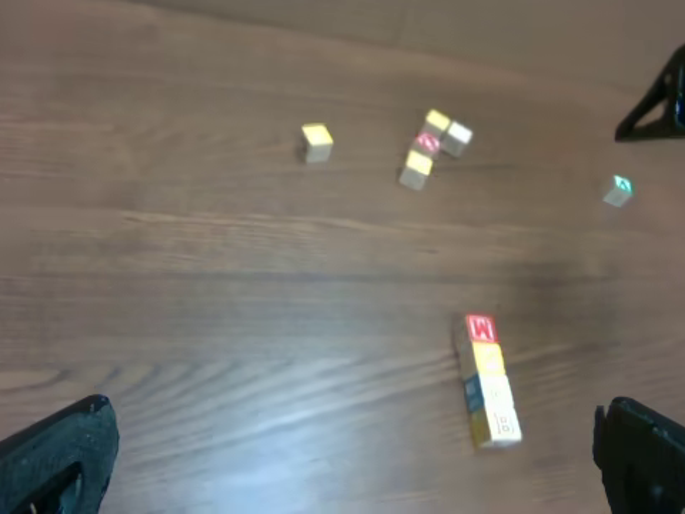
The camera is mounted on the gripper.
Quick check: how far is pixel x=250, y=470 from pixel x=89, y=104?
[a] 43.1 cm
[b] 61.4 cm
[a] 43.1 cm
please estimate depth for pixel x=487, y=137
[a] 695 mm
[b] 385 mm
[a] 695 mm
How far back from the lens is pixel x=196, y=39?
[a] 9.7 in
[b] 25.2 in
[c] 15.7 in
[b] 25.2 in
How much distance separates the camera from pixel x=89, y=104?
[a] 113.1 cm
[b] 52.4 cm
[b] 52.4 cm
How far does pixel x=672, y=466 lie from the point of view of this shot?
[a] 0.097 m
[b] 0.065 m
[b] 0.065 m
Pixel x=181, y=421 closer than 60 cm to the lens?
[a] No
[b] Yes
[b] Yes
